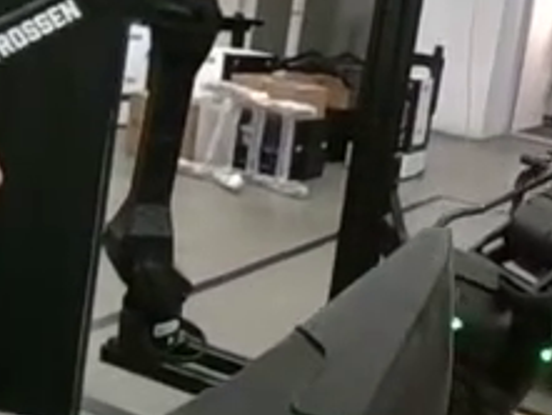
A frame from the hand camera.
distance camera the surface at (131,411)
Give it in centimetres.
The distance from the camera to the surface at (131,411) is 246.0 centimetres.
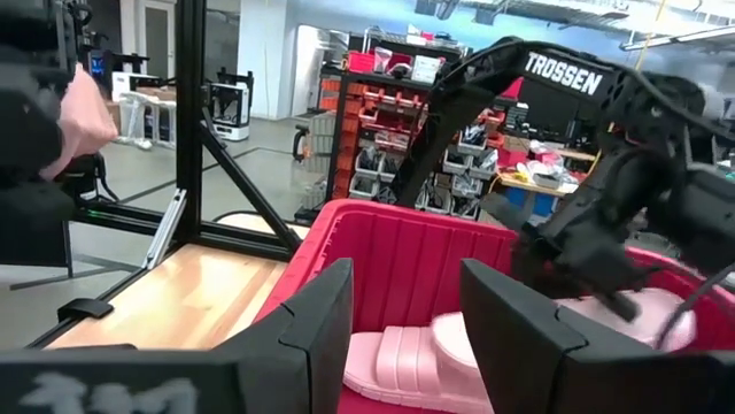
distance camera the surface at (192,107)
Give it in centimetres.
The distance from the camera to the surface at (192,107) is 62.9 centimetres.
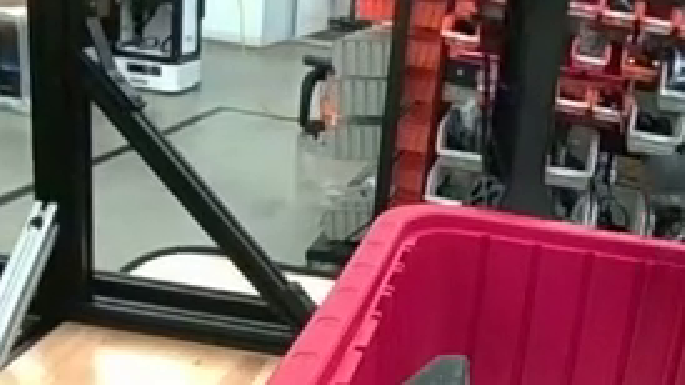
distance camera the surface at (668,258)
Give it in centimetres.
The distance from the camera to the surface at (668,258) is 46.4 centimetres.
